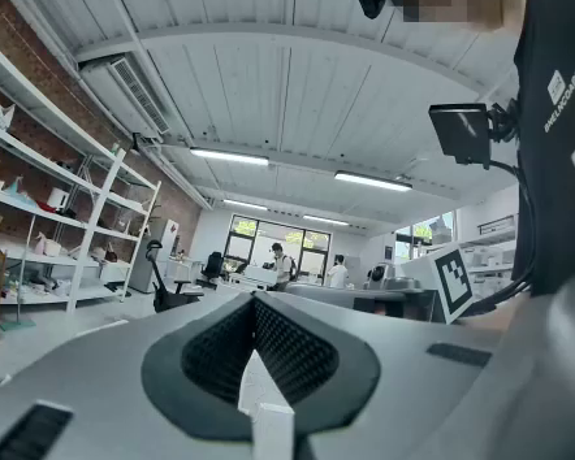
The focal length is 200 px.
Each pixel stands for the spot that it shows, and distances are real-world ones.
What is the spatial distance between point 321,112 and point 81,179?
2.687 meters

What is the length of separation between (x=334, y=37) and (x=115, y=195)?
284.0 centimetres

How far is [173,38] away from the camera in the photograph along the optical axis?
0.946 m

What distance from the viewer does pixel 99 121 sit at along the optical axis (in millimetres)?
1574

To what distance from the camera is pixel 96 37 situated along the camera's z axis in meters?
0.786

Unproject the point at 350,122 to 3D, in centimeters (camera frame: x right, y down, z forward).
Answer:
(80.7, -125.3, 214.6)

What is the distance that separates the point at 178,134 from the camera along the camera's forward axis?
258.6cm

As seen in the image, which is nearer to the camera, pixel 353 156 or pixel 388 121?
pixel 388 121

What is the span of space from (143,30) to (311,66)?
1657 mm

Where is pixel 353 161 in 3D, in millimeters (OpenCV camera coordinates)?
(1068, -1044, 2989)

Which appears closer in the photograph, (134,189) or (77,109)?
(77,109)

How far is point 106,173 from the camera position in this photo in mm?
1971

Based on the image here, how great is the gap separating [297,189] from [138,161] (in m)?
3.236

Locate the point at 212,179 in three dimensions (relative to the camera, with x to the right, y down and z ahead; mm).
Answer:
(-1748, -1158, 4276)

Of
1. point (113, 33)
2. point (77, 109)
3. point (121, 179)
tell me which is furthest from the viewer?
point (121, 179)

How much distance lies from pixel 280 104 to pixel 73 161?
263.1 centimetres

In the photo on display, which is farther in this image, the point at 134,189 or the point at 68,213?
the point at 134,189

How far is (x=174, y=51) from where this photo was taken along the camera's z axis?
118.8 centimetres

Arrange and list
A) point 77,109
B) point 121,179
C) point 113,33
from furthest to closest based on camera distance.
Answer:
1. point 121,179
2. point 77,109
3. point 113,33

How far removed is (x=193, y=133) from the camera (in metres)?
2.579

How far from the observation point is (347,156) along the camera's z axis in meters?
2.857

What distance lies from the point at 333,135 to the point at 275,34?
5.196 feet

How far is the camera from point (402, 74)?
4.566ft
